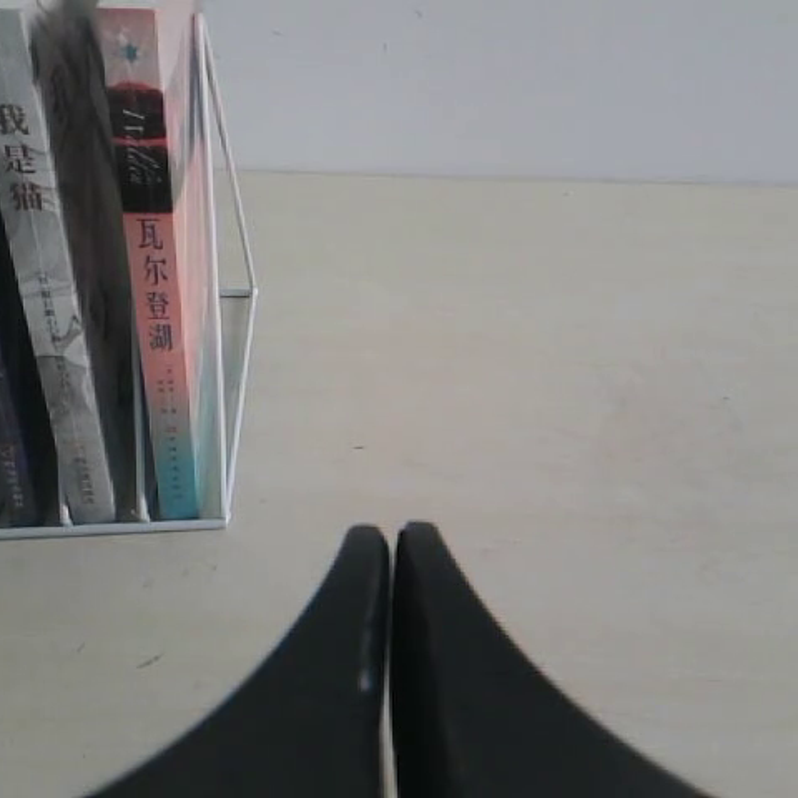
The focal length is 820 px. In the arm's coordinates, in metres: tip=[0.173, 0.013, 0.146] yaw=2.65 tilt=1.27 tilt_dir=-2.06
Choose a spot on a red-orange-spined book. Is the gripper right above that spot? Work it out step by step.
Red-orange-spined book: pixel (155, 283)
Going straight down, the gripper lands: below the image
Offset right in the image ~ -0.083 m
Offset up in the image ~ 0.168 m
Image right, in the arm's axes = (cos(yaw), sin(yaw)) = (cos(2.65), sin(2.65)) = (-0.882, 0.472)
Image up, in the arm's axes = (-sin(yaw), cos(yaw)) = (-0.472, -0.882)
Move = offset right * image right + offset up * image up = -0.083 * (-0.882, 0.472) + 0.168 * (-0.472, -0.882) = (-0.006, -0.187) m
Goal = tip + move = (0.173, 0.013) + (-0.006, -0.187) = (0.167, -0.174) m
Distance to move = sqrt((-0.006)**2 + (-0.187)**2) = 0.187 m
Lined up (within 0.02 m)? 0.187 >= 0.02, so no
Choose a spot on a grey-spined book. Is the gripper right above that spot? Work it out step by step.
Grey-spined book: pixel (29, 268)
Going straight down, the gripper lands: below the image
Offset right in the image ~ -0.122 m
Offset up in the image ~ 0.163 m
Image right, in the arm's axes = (cos(yaw), sin(yaw)) = (cos(2.65), sin(2.65)) = (-0.882, 0.472)
Image up, in the arm's axes = (-sin(yaw), cos(yaw)) = (-0.472, -0.882)
Move = offset right * image right + offset up * image up = -0.122 * (-0.882, 0.472) + 0.163 * (-0.472, -0.882) = (0.031, -0.201) m
Goal = tip + move = (0.173, 0.013) + (0.031, -0.201) = (0.204, -0.188) m
Distance to move = sqrt(0.031**2 + (-0.201)**2) = 0.203 m
Lined up (within 0.02 m)? 0.203 >= 0.02, so no
